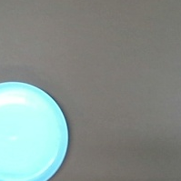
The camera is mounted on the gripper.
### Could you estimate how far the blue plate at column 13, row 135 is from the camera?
Depth: 59.1 centimeters.

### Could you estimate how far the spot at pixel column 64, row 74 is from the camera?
Depth: 61.3 centimeters.

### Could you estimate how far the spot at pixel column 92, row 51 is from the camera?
Depth: 62.0 centimeters.

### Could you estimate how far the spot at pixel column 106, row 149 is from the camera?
Depth: 61.1 centimeters.

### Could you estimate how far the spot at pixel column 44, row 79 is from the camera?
Depth: 60.9 centimeters.

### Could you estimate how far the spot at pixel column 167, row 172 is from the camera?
Depth: 61.8 centimeters.

